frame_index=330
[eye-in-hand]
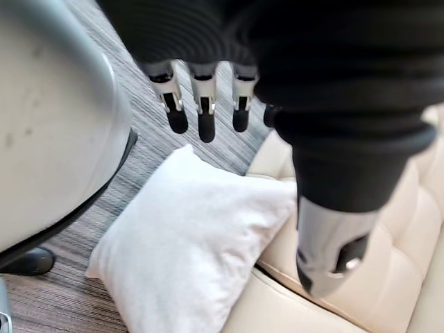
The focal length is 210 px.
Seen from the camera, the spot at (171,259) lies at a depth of 363mm.
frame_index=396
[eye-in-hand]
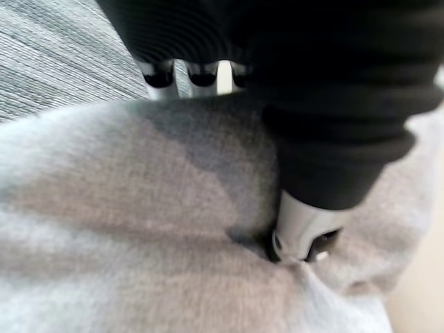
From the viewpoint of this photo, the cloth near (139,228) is 97mm away.
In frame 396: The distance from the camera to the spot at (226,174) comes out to 92mm.
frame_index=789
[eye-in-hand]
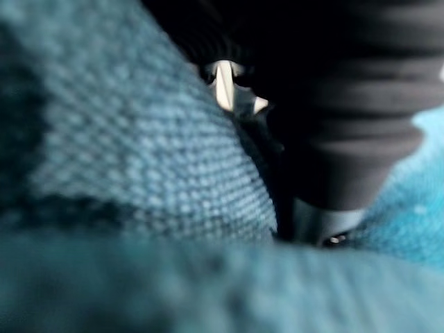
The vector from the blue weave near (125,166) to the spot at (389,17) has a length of 58mm.
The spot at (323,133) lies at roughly 65mm from the camera.
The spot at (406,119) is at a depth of 61mm.
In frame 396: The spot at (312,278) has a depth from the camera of 103mm.
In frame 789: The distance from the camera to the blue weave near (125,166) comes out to 49mm.
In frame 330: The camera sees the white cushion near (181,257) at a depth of 359mm.
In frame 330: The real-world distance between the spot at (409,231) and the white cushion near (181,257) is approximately 551mm.
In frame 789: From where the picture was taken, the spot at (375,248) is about 69mm away.
